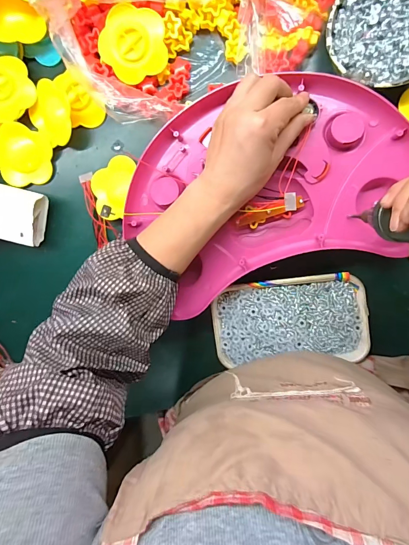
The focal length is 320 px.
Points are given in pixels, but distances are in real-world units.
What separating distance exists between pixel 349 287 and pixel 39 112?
1.468 ft

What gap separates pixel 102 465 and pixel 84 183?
1.018 feet

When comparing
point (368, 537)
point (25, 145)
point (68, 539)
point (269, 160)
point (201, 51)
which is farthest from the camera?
point (25, 145)

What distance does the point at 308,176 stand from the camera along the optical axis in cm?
33.9

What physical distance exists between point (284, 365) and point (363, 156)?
24.1cm

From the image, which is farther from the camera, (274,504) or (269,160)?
(269,160)

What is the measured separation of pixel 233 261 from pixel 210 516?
0.763 ft

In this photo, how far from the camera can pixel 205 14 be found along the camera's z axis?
13.33 inches

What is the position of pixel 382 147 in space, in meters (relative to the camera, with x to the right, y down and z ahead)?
(0.191, -0.137, 0.326)

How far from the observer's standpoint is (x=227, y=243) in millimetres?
372

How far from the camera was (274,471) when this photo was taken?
0.21m

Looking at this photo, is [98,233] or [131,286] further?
[98,233]

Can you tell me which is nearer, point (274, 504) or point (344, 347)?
point (274, 504)

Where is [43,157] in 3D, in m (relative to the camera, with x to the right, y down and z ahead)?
(-0.212, -0.155, 0.419)

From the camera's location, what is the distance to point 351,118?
0.31 m

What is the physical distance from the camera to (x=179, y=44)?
1.165 ft

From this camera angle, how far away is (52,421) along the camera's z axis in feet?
0.83

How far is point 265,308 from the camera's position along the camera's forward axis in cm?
39.6

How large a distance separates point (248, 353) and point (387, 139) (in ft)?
0.94

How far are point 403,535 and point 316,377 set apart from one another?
0.14 meters

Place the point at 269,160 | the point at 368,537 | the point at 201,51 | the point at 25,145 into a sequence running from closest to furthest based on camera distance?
the point at 368,537
the point at 269,160
the point at 201,51
the point at 25,145

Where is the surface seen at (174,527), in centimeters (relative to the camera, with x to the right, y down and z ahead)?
(-1.6, 13.9, 19.9)

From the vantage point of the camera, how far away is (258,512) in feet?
0.66
